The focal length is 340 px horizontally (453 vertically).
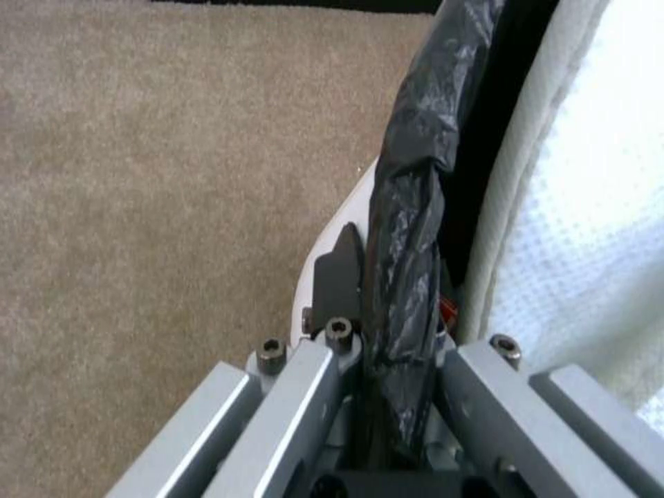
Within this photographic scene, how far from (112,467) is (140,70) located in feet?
1.344

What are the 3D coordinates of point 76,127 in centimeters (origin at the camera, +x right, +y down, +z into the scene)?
(-34.7, -12.1, 45.4)

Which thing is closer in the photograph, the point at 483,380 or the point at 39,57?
the point at 483,380

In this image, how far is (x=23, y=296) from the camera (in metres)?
0.367

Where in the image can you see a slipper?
[574, 243]

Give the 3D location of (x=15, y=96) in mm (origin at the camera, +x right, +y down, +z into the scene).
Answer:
(-434, -154, 459)

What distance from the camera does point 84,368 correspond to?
35.0 cm

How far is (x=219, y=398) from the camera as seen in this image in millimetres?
79

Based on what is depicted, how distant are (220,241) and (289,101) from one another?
8.11 inches

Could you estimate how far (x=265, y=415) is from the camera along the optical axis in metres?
0.072

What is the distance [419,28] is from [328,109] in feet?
0.815

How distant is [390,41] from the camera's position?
61.5 cm

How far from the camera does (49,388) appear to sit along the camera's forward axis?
0.339 meters

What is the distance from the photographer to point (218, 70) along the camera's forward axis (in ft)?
1.720

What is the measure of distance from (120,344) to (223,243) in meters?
0.139

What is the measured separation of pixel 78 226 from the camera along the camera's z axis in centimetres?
40.4

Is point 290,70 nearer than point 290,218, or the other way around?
point 290,218
